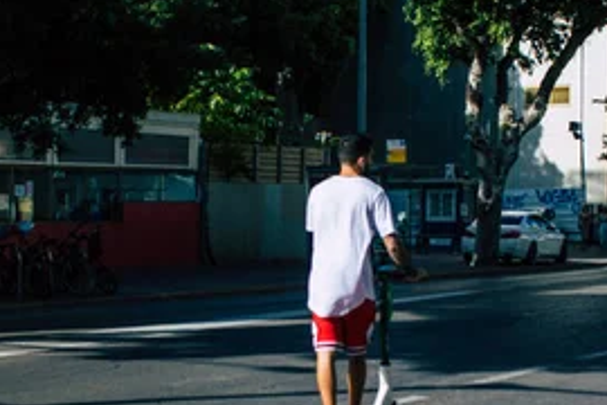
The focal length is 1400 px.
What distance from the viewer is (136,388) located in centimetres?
1156

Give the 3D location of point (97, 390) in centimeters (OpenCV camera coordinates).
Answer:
(-169, 154, 1140)

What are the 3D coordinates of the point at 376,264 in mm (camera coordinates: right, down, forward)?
(426, 361, 8136)

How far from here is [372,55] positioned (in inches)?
2304

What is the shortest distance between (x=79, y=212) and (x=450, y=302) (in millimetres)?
11887

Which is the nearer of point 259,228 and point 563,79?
point 259,228

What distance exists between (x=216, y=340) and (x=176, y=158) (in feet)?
61.9

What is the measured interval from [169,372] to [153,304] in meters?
10.3

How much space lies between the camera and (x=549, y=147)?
55539 mm

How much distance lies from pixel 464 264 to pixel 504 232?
1667 millimetres

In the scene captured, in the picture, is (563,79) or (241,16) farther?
(563,79)

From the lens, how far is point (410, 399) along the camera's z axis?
11273mm

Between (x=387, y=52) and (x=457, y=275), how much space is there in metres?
26.4

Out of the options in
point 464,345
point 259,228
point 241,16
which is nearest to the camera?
point 464,345

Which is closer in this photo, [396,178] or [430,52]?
[430,52]

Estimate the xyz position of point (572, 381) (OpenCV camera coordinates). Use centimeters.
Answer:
(244, 162, 1264)

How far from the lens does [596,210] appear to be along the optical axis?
176 ft

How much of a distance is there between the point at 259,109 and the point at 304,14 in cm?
426

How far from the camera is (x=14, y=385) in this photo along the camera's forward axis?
11.7 m

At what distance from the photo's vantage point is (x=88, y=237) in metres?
24.8

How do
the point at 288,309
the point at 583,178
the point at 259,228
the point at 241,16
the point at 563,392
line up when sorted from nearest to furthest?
the point at 563,392 → the point at 288,309 → the point at 259,228 → the point at 241,16 → the point at 583,178

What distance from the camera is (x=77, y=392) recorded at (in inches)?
443

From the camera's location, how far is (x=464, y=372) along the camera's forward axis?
1308 centimetres
